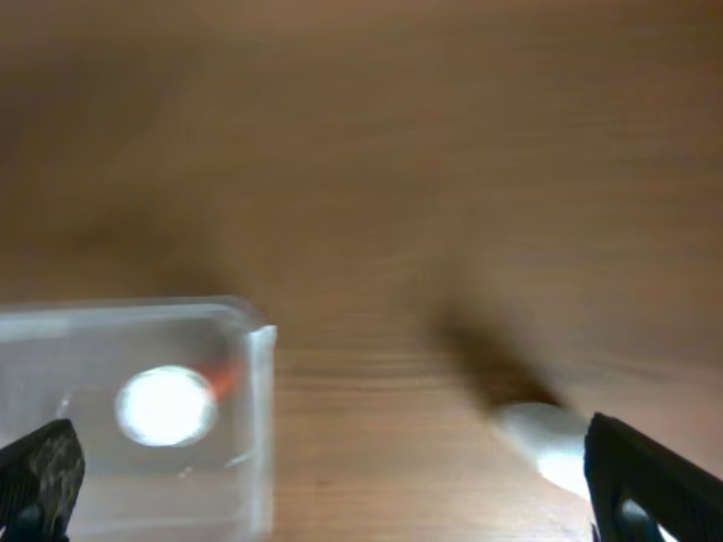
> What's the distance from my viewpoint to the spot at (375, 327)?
0.351 m
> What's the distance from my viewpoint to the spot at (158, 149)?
0.351 m
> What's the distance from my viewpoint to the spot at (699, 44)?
0.377 m
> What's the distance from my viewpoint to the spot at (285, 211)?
0.353 m
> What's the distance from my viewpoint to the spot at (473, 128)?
0.364 m
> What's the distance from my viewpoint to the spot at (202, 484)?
0.339 m
